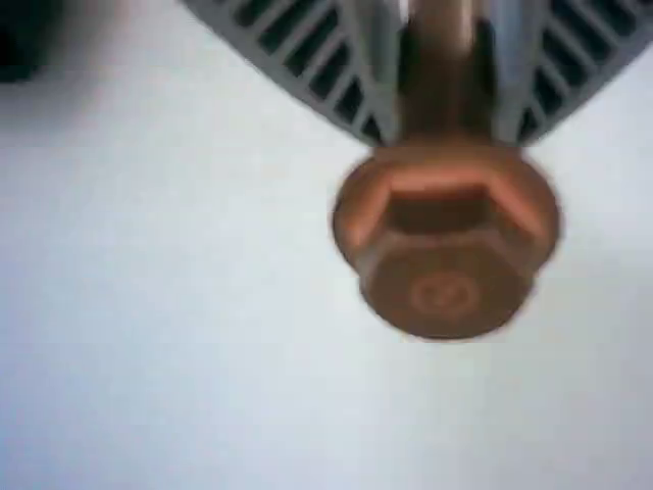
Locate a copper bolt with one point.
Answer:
[446,240]

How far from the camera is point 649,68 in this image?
109 millimetres

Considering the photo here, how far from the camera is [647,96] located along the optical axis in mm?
112

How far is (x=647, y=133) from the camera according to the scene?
4.55 inches
